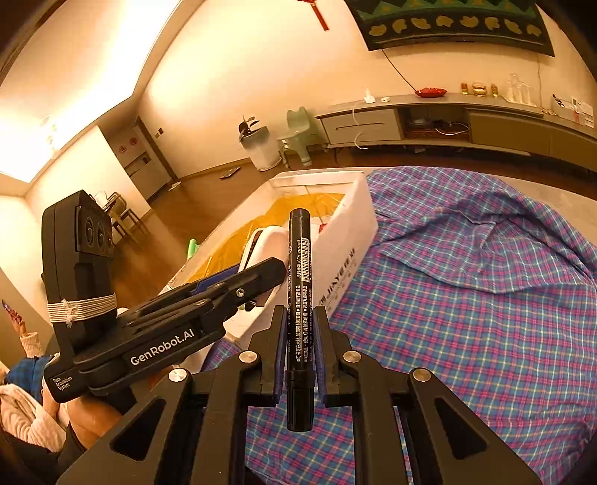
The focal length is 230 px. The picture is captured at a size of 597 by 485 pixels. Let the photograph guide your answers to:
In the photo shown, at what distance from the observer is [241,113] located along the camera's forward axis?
7.645 feet

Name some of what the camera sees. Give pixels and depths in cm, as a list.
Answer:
- box (347,224): 30.6 cm
- black marker (299,299): 12.0 cm
- purple plaid cloth (466,299): 24.0 cm

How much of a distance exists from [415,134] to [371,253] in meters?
1.372

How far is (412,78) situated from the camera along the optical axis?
1.149 meters

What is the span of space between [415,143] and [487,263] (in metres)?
1.367

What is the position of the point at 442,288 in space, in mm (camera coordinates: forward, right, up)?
(275, 202, -51)

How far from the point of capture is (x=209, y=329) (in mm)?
92

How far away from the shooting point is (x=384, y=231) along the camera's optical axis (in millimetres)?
385

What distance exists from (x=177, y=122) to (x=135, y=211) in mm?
1828

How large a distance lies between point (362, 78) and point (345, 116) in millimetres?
425

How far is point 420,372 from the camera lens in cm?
6.5

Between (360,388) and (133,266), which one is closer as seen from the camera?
(360,388)

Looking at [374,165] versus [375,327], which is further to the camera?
[374,165]

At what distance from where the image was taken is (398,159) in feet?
4.923

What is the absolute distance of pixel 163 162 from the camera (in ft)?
14.775

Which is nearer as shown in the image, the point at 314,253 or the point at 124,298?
the point at 314,253

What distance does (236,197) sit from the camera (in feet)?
7.257

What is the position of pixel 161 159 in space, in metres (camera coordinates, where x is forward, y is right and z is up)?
(4.441, -3.273, 2.228)
